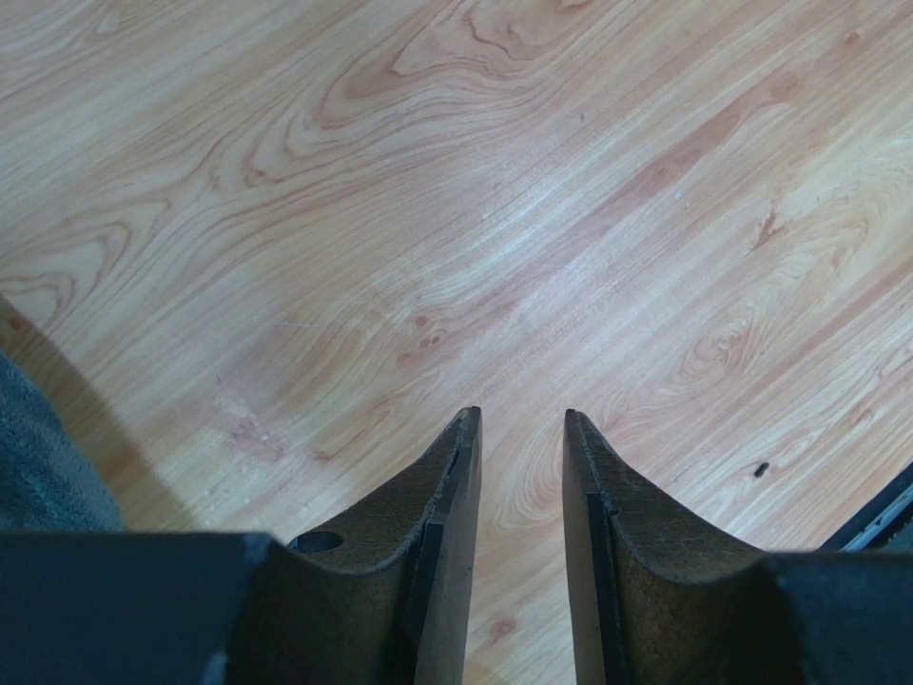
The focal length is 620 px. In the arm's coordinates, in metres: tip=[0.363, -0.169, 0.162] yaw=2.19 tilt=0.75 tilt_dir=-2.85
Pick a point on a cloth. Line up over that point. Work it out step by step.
Cloth: at (4, 477)
Where the gripper would land: (431, 335)
Offset right in the image: about -0.147 m
Offset up in the image: about -0.031 m
Image right, in the arm's axes = (cos(yaw), sin(yaw)) = (cos(2.19), sin(2.19)) = (-0.580, 0.814)
Image up, in the arm's axes = (-sin(yaw), cos(yaw)) = (-0.814, -0.580)
Move = offset right * image right + offset up * image up = -0.147 * (-0.580, 0.814) + (-0.031) * (-0.814, -0.580) = (0.110, -0.102) m
Target = tip + move = (0.363, -0.169) + (0.110, -0.102) = (0.473, -0.271) m
Distance to move = sqrt(0.110^2 + (-0.102)^2) = 0.150 m
Lined up before moving (within 0.02 m)? 0.150 >= 0.02, so no
